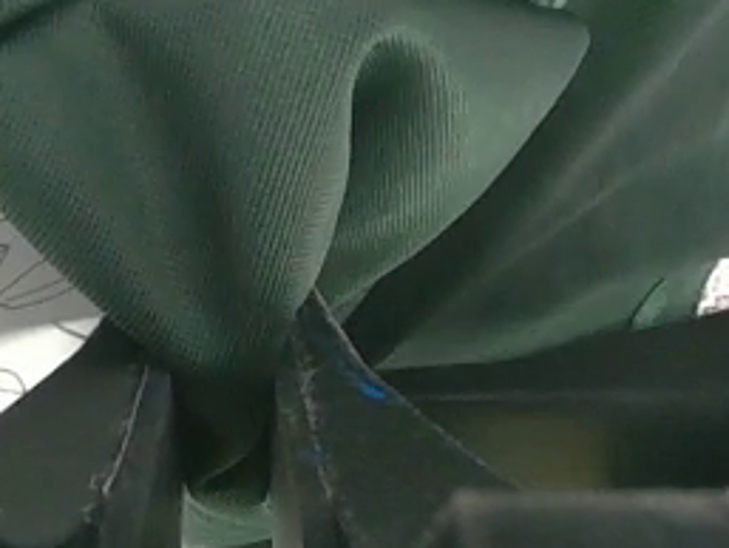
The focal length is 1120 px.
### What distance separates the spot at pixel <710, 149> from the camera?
The spot at pixel <710, 149> has a depth from the camera of 24.2cm.

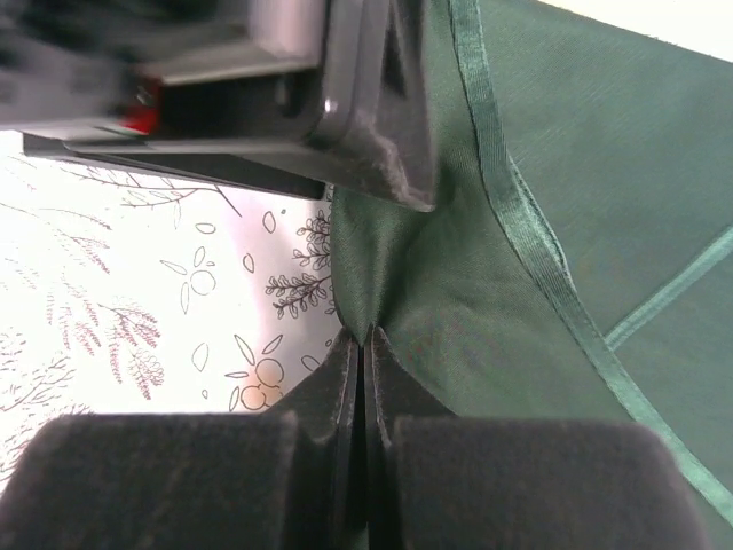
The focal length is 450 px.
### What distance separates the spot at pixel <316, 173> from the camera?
The spot at pixel <316, 173> has a depth from the camera of 7.6cm.

